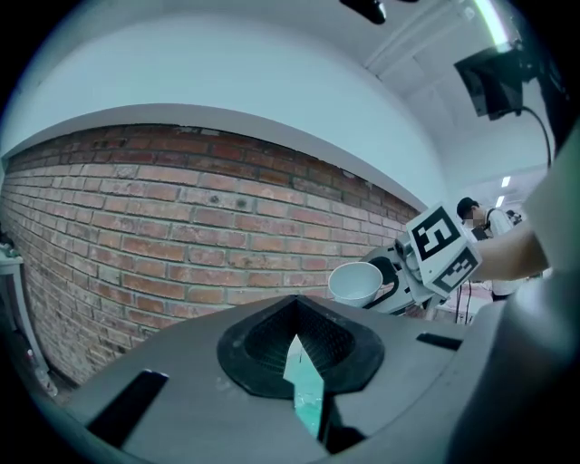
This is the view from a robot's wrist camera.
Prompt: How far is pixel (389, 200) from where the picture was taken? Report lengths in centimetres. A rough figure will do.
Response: about 70 centimetres

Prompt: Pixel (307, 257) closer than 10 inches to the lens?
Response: no

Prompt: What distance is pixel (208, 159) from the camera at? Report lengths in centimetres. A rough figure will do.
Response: about 37 centimetres

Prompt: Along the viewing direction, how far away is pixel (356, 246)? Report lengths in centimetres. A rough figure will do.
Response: about 57 centimetres

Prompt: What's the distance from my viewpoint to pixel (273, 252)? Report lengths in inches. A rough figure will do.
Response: about 17 inches

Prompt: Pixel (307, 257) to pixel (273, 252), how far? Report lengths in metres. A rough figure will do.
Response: about 0.13 metres

